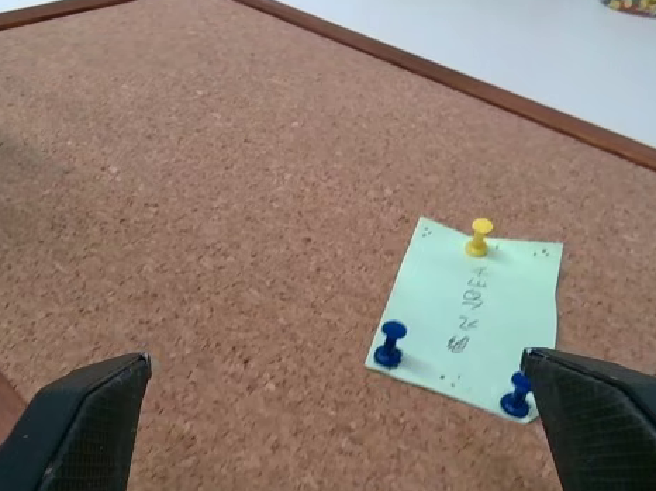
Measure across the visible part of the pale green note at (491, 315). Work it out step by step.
Physical size ≈ 5.6 cm
Opposite edges: (396, 281), (555, 339)
Apparent size = √((555 - 396)² + (339 - 281)²) = 169 px
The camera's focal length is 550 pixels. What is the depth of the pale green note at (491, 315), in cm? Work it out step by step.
Distance from the camera = focal length · physical size / apparent size = 550 · 5.6 / 169 = 18.2 cm
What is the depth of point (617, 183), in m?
0.259
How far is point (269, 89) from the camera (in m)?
0.302
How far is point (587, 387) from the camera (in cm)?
8.4
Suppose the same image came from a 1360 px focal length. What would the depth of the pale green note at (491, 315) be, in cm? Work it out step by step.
Distance from the camera = focal length · physical size / apparent size = 1360 · 5.6 / 169 = 45.1 cm
